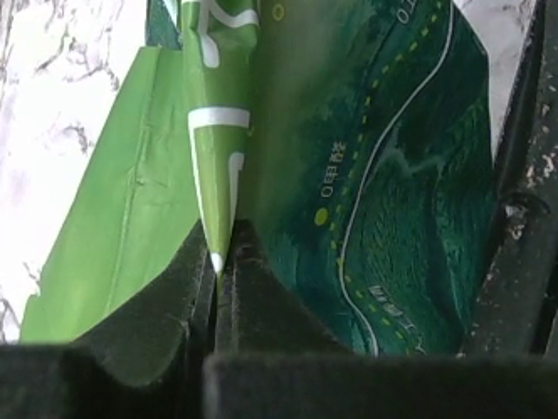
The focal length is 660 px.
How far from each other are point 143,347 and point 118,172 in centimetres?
10.8

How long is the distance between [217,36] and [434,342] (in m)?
0.105

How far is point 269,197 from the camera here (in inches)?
5.69

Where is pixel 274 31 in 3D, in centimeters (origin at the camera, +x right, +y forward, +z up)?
(-0.1, 13.7, 3.8)

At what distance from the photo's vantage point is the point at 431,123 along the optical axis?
0.188m

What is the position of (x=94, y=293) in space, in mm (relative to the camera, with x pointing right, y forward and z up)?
(-50, 180, -23)

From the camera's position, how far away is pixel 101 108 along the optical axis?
13.57 inches

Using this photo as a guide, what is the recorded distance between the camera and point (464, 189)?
0.213 m

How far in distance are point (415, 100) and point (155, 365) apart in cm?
12.7

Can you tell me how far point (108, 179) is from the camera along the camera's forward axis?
182 mm

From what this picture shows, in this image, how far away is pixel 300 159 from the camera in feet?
0.496

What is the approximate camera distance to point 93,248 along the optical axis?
0.597 ft

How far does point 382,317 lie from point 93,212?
83 millimetres

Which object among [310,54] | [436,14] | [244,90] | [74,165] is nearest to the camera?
[244,90]

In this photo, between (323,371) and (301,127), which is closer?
(323,371)

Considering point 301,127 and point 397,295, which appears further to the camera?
point 397,295

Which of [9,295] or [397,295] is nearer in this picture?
[397,295]

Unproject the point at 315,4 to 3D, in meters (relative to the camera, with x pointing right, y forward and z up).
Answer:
(0.008, 0.146, 0.046)

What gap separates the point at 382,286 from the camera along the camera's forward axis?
7.16 inches

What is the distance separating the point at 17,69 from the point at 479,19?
25.1 centimetres

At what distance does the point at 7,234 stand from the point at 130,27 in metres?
0.133

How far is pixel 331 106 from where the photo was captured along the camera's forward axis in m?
0.156

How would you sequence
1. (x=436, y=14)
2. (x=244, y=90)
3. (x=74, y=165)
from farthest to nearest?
1. (x=74, y=165)
2. (x=436, y=14)
3. (x=244, y=90)
